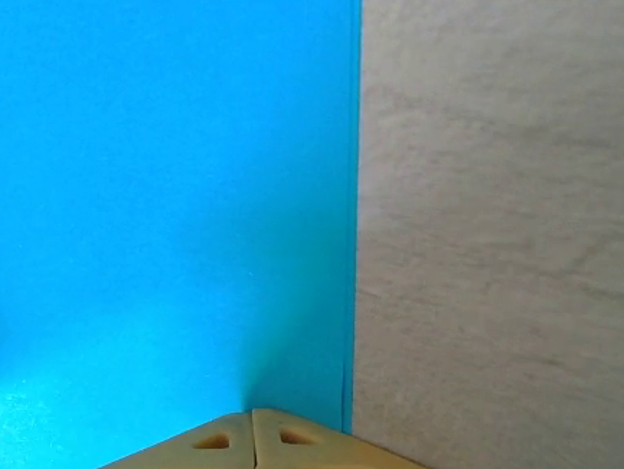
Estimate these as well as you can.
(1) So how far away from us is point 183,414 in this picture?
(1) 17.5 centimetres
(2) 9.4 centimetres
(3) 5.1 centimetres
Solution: (2) 9.4 centimetres
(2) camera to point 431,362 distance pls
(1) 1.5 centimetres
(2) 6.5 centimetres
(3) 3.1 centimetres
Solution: (2) 6.5 centimetres
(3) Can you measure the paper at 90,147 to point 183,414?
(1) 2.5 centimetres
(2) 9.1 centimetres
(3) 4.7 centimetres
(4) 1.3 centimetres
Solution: (3) 4.7 centimetres
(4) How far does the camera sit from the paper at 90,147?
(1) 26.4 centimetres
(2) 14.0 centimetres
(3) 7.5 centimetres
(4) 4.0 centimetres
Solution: (3) 7.5 centimetres
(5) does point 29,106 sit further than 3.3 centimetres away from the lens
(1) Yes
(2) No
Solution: (1) Yes
